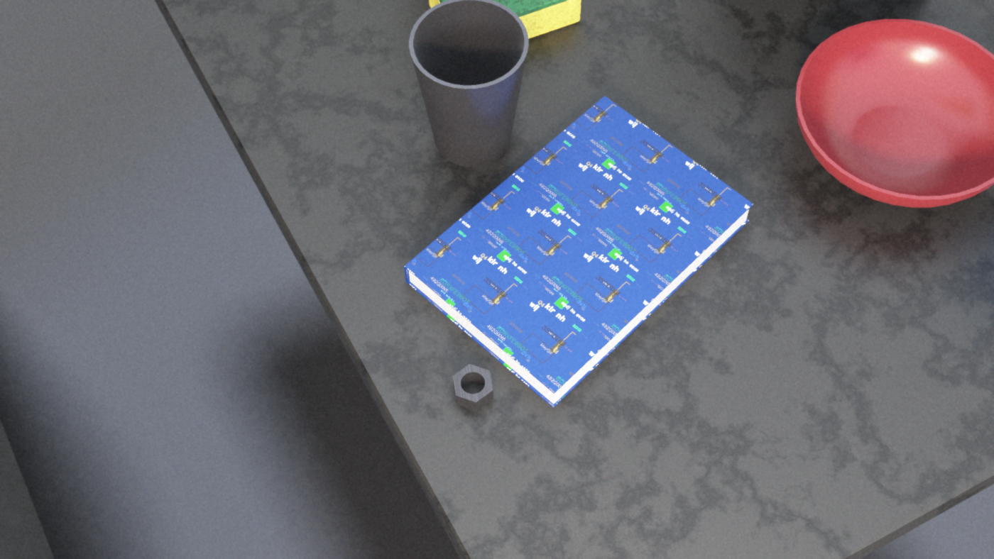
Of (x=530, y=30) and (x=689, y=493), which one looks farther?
(x=530, y=30)

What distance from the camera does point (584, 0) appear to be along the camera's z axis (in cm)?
112.6

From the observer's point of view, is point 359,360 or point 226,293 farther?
point 226,293

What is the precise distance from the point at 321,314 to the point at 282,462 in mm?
219

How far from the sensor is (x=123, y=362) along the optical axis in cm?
182.7

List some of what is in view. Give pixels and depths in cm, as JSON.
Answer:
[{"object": "book", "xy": [577, 248], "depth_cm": 97.6}, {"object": "cup", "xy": [470, 58], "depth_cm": 102.7}]

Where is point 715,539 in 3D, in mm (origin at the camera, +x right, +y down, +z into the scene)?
(141, 168, 886)

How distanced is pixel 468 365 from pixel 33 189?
1237 mm

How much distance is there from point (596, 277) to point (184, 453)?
3.119 feet

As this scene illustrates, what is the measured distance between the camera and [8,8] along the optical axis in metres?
2.15

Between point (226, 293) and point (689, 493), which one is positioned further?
point (226, 293)

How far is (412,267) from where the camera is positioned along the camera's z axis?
96.9 centimetres

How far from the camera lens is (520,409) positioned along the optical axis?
935 millimetres

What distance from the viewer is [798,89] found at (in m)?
1.02

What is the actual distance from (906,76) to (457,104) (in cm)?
36.3

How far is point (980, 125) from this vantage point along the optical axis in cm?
103.8

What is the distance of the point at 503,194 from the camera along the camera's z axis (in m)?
1.00

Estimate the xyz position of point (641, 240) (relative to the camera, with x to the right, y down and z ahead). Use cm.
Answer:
(10.3, -2.8, 97.8)
